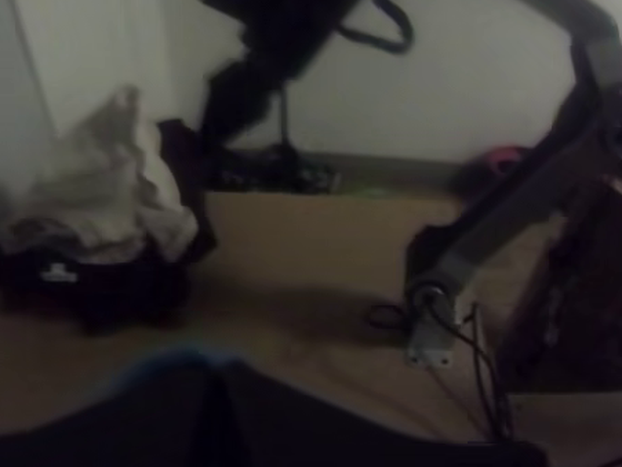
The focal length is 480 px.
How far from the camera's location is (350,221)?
0.737m

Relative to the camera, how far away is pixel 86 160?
607 mm

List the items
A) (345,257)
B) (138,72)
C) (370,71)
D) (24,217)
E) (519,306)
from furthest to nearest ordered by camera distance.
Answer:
(370,71), (138,72), (519,306), (345,257), (24,217)

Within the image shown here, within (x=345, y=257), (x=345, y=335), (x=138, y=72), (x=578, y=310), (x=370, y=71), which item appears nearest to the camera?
(x=345, y=335)

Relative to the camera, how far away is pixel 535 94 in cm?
195.1

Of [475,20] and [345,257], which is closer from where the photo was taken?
[345,257]

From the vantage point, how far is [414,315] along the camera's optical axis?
1.794ft

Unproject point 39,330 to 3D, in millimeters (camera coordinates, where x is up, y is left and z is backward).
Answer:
(-132, 361, -554)

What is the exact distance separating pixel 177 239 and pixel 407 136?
175.9 centimetres

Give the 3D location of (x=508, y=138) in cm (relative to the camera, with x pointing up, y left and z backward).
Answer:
(44.5, -95.7, -211.3)

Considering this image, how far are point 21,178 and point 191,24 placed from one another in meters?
1.180

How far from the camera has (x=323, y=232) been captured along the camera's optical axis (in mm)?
718

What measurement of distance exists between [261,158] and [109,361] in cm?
171.6

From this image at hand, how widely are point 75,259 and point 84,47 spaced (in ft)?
3.046

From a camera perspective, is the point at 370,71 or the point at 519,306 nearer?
the point at 519,306

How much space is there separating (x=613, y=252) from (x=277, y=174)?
148.0 centimetres

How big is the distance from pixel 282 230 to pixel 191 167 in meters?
0.165

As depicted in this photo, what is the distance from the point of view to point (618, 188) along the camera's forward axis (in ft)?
2.481

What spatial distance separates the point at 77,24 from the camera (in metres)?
1.112

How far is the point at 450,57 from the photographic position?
1.879m

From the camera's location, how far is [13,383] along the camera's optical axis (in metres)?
0.490

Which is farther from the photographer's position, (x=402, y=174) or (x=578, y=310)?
(x=402, y=174)

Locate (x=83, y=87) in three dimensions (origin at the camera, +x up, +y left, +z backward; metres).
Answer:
(0.421, 0.624, -1.185)
